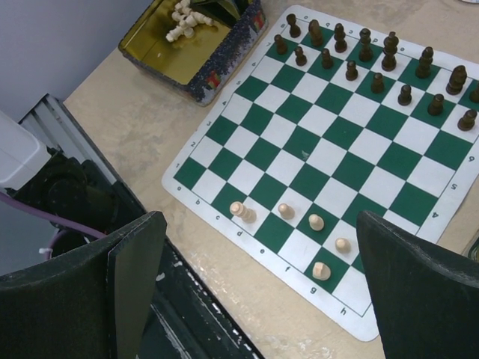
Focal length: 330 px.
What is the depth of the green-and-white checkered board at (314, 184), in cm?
41.3
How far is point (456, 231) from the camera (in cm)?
32.9
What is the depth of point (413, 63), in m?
0.401
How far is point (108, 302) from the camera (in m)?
0.095
